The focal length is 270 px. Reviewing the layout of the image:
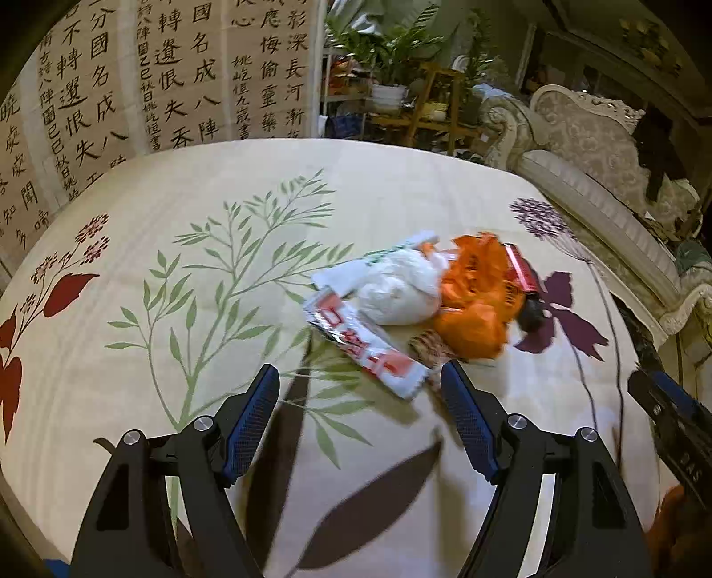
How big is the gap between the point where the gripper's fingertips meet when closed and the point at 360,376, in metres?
0.008

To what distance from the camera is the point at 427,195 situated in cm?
26.3

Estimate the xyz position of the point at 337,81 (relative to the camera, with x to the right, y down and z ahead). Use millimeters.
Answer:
(-104, -1045, 1002)

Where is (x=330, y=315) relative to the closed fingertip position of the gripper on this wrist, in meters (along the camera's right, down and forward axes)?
(-0.014, -0.026, 0.008)

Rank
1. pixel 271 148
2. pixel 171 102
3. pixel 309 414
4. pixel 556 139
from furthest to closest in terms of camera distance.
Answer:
pixel 556 139
pixel 171 102
pixel 271 148
pixel 309 414

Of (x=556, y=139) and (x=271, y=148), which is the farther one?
(x=556, y=139)

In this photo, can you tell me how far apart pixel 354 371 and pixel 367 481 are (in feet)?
0.186

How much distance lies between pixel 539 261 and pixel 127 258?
0.372 m

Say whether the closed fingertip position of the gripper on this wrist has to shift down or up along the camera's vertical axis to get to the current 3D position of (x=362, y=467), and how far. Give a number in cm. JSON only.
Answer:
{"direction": "down", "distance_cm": 4.3}

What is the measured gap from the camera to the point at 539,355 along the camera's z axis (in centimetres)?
15.3

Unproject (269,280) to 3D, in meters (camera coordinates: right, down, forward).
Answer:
(-0.059, -0.012, 0.171)

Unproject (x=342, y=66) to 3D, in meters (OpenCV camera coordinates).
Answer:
(-0.093, -1.296, 1.115)

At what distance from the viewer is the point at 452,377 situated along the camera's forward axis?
10.4cm

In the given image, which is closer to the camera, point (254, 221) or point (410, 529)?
point (410, 529)

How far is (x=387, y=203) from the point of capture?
0.243 metres

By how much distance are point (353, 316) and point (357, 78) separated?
139.5cm

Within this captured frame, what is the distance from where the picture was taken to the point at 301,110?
31.14 inches

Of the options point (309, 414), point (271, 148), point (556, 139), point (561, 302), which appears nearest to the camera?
point (309, 414)

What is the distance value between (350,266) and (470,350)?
94mm

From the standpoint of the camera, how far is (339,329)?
5.30 inches

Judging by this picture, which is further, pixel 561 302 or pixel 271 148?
pixel 271 148

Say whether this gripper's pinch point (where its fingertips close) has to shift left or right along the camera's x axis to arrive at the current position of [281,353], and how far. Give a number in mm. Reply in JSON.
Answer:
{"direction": "left", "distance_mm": 41}

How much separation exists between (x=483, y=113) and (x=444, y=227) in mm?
1526

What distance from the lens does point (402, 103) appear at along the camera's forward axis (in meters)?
0.932

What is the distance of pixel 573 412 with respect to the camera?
12.6cm

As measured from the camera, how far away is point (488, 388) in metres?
0.137

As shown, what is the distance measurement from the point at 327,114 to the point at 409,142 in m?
0.436
